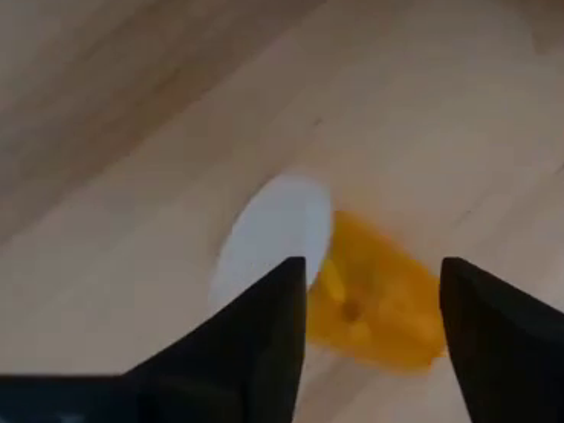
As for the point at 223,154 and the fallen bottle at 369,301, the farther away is the fallen bottle at 369,301.
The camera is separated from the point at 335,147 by 6 in.
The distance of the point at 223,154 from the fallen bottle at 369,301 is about 3 in.
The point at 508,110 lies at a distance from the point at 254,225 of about 4 in.
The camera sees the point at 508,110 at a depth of 7 in.
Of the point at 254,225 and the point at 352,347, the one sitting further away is the point at 352,347.
